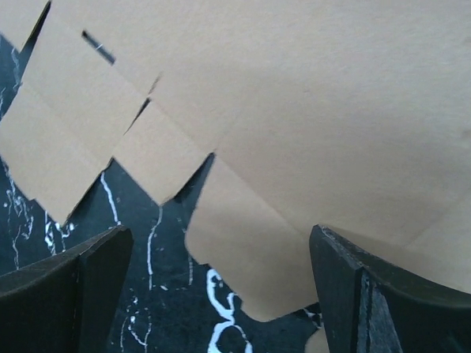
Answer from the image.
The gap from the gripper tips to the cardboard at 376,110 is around 8.3 centimetres.
